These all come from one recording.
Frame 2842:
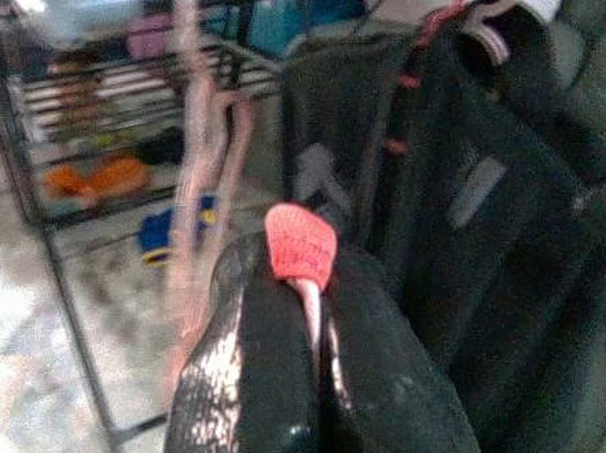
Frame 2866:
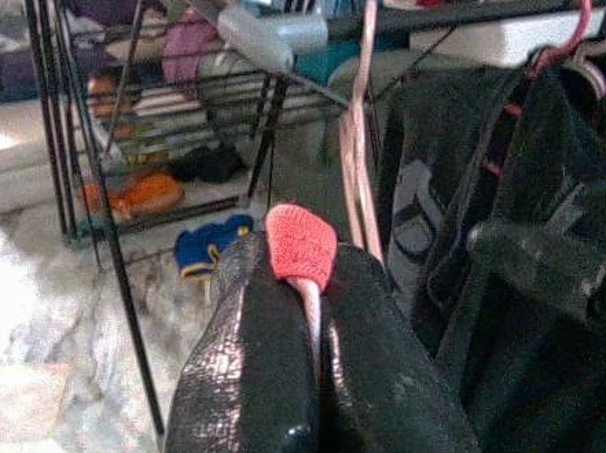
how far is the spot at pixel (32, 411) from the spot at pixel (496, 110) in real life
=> approximately 99.6 cm
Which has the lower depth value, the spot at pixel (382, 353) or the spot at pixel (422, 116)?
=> the spot at pixel (382, 353)
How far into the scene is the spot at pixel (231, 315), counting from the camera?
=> approximately 6.9 cm
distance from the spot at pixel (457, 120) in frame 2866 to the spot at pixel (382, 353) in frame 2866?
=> approximately 54.9 cm
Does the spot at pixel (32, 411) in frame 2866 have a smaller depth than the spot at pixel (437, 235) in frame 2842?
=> no
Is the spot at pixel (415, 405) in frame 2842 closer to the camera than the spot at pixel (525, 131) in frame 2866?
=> yes
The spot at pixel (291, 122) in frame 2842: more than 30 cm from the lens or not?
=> yes
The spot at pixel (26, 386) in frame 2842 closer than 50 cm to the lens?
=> no
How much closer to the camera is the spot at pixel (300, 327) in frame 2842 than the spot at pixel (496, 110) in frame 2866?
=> 47.6 cm
